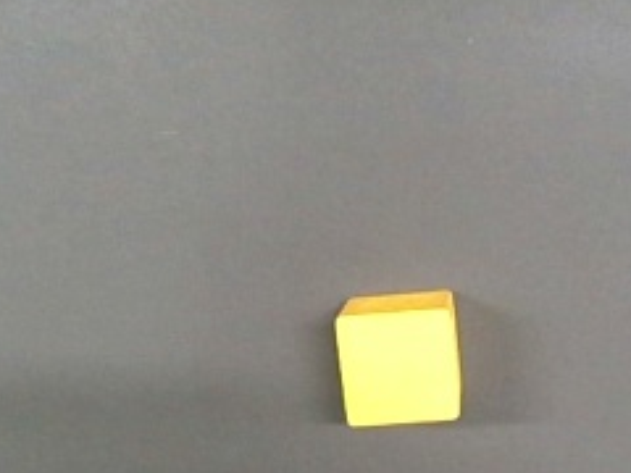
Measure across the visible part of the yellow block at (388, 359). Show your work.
Actual span ≈ 5.1 cm
Opposite edges: (341, 363), (459, 355)
Span in pixels = sqrt((459 - 341)^2 + (363 - 355)^2) = 118 px
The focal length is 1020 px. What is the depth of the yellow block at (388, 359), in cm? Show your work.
Distance from the camera = focal length * actual span / span in pixels = 1020 * 5.1 / 118 = 44.1 cm
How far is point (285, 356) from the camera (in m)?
0.493
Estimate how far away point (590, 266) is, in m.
0.477
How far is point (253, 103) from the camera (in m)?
0.468
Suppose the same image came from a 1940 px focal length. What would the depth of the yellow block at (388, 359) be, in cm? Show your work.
Distance from the camera = focal length * actual span / span in pixels = 1940 * 5.1 / 118 = 83.8 cm
